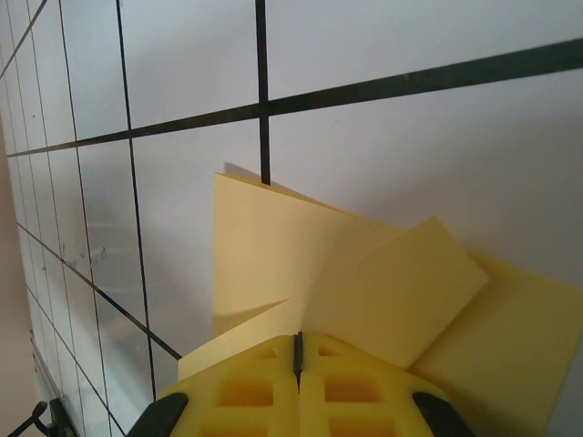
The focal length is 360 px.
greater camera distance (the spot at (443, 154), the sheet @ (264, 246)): the sheet @ (264, 246)
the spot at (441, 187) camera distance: 6.5 cm
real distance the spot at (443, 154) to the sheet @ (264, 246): 5.5 cm
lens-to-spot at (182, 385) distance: 6.7 cm
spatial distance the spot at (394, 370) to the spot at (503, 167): 4.2 cm
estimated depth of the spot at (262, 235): 10.1 cm
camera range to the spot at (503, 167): 5.7 cm
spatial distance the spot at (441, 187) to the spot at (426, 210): 0.5 cm
